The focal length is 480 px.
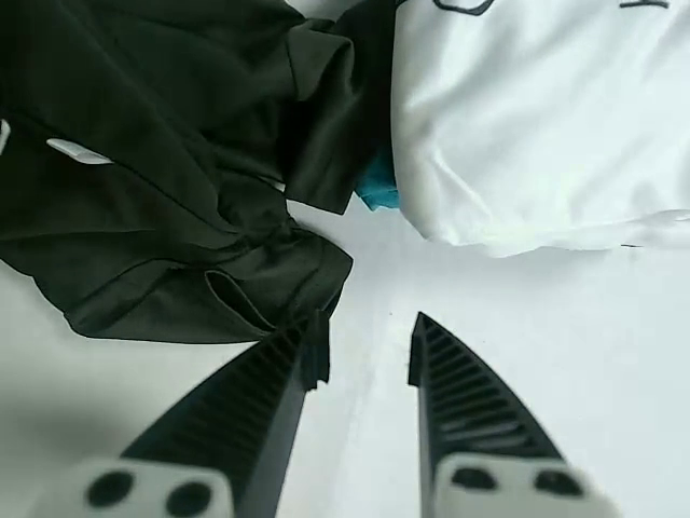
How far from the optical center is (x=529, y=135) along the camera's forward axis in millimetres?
170

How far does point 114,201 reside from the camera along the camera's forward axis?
0.222 meters

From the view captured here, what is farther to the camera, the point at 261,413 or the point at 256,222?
the point at 256,222

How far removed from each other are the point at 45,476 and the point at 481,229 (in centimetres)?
25.7

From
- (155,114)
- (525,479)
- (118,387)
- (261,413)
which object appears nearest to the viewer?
(525,479)

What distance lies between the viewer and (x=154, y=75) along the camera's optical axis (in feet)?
0.723

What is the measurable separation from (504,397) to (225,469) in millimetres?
55

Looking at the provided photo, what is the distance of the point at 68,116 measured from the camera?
0.214m

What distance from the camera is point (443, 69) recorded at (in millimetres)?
173

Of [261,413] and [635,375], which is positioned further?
[635,375]

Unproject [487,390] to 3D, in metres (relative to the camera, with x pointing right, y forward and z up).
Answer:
(0.028, 0.101, -0.027)

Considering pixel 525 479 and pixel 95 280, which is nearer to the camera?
pixel 525 479

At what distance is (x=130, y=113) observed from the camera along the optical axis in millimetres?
213

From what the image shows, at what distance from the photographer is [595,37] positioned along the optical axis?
173 mm

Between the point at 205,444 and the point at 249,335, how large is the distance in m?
0.162

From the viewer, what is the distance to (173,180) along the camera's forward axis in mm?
218

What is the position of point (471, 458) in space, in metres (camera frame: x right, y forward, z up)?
(0.019, 0.079, -0.032)

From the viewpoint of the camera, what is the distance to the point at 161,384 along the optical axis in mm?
256

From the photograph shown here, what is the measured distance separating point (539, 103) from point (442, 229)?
5.6 centimetres

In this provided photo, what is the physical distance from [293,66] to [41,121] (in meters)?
0.114

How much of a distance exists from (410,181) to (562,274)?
0.140 metres

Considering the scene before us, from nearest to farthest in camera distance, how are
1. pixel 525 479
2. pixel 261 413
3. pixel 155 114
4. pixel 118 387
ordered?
pixel 525 479
pixel 261 413
pixel 155 114
pixel 118 387

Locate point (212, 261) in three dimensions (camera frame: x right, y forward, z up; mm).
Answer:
(-69, 235, -1)
